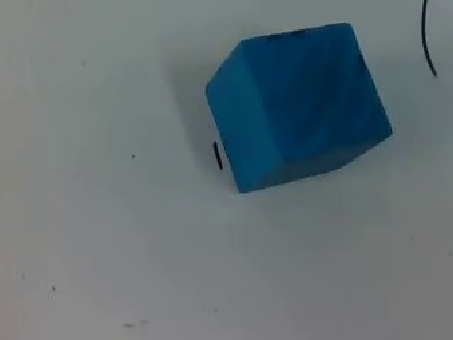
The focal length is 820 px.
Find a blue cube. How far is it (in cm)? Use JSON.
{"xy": [297, 107], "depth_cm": 30.5}
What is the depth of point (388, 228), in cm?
35.5
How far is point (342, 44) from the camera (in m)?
0.321
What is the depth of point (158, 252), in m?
0.318
